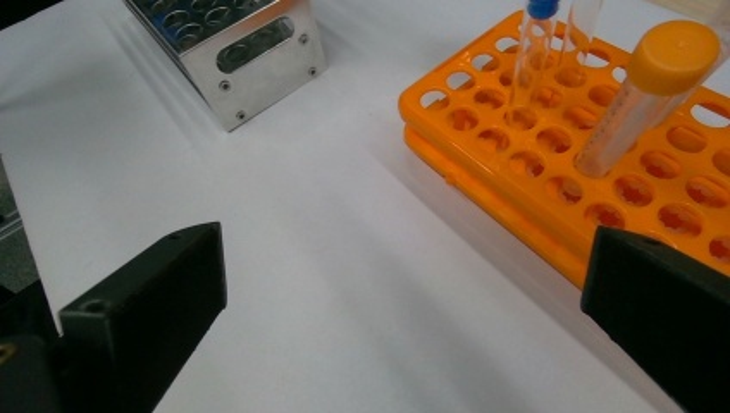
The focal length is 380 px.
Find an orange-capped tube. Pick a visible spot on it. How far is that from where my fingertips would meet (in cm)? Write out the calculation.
Where the fingertips would meet: at (394, 228), depth ≈ 11.2 cm
Orange-capped tube: at (646, 95), depth ≈ 12.4 cm
Ahead = object depth − fingertip depth = 12.4 − 11.2 = 1.2 cm
Right of the fingertips ≈ 8.5 cm
Down from the fingertips ≈ -4.4 cm
Total distance = √(ahead² + right² + down²) = √(1.2² + 8.5² + (-4.4)²) = 9.6 cm
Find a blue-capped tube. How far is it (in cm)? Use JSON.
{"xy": [536, 52], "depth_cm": 17.6}
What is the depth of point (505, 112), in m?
0.214
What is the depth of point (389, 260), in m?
0.229
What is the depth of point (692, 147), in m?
0.194
